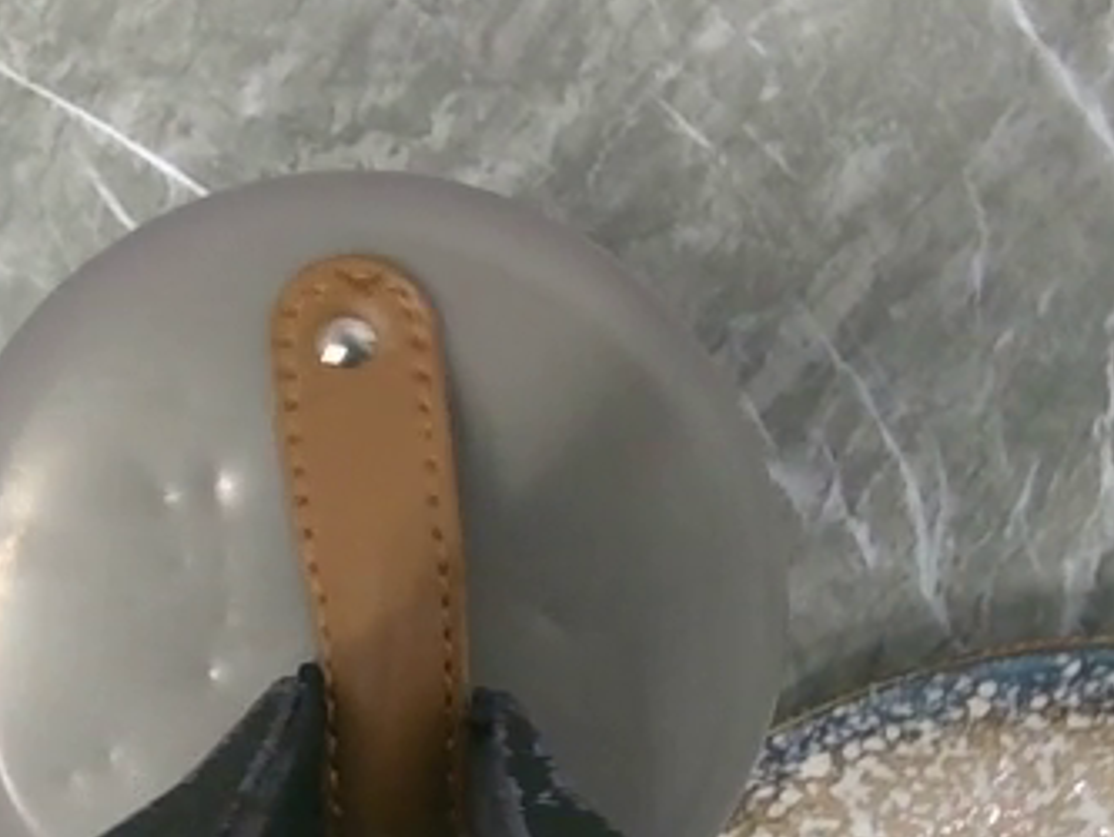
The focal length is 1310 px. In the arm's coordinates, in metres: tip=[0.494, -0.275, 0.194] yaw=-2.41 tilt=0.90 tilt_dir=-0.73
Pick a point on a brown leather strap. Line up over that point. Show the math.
Brown leather strap: at (359, 356)
Where the gripper would land: (401, 713)
Gap right in the picture ≈ -0.004 m
Gap up in the picture ≈ 0.039 m
Picture right, in the arm's axes = (cos(yaw), sin(yaw)) = (cos(-2.41), sin(-2.41)) = (-0.744, -0.668)
Picture up, in the arm's axes = (-sin(yaw), cos(yaw)) = (0.668, -0.744)
Move = gap right · picture right + gap up · picture up = -0.004 · (-0.744, -0.668) + 0.039 · (0.668, -0.744) = (0.029, -0.026) m
New position = tip + move = (0.494, -0.275) + (0.029, -0.026) = (0.523, -0.301) m
Length of the move = √(0.029² + (-0.026)²) = 0.039 m
Lined up before moving (within 0.02 m)? 0.039 ≥ 0.02, so no
